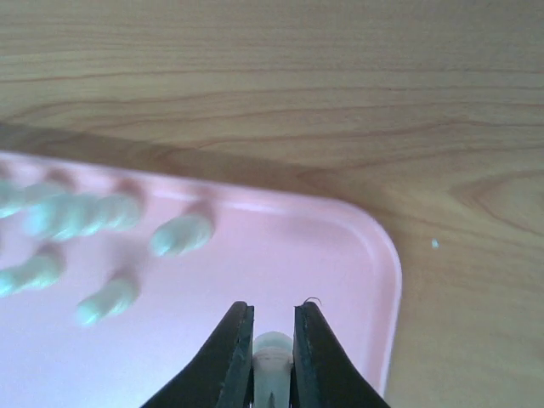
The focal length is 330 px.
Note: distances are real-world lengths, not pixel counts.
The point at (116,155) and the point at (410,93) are 143 mm apart.
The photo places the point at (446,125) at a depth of 150 mm.
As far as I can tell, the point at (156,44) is 161 mm from the camera.
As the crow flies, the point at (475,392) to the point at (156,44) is 222 mm.
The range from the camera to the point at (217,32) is 158 mm.
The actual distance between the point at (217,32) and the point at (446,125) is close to 116 mm.
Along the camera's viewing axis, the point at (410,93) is 151 mm out.
